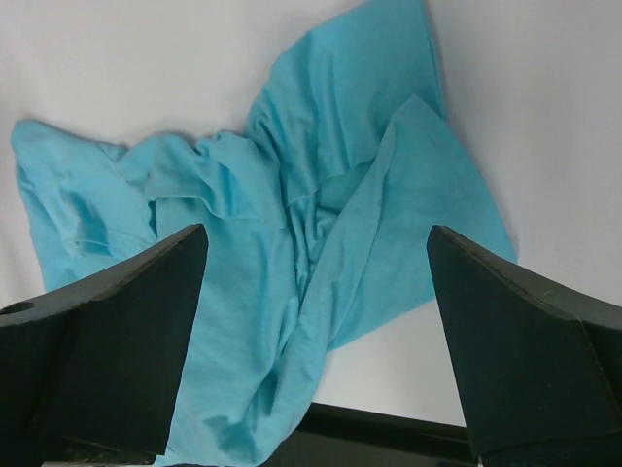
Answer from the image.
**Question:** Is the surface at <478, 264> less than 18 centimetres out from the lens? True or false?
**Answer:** True.

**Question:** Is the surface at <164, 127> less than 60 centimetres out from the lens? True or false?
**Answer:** True.

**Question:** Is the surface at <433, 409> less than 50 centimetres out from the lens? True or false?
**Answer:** True.

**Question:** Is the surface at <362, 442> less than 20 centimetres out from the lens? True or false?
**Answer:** False.

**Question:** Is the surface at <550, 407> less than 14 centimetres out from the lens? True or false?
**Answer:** True.

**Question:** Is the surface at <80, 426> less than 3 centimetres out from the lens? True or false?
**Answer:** False.

